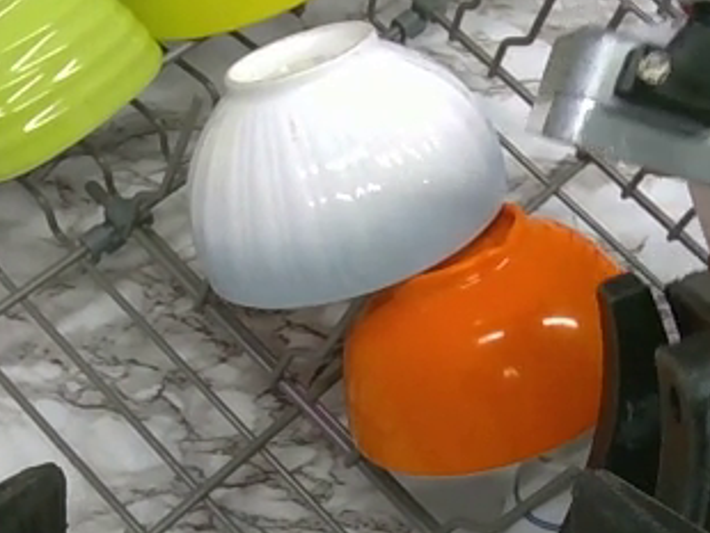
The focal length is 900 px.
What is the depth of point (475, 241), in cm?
29.7
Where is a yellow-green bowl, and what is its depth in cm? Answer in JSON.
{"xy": [8, 56], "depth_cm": 30.6}
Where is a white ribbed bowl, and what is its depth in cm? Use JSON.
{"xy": [346, 161], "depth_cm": 28.0}
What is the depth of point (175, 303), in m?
0.402
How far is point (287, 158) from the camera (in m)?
0.282
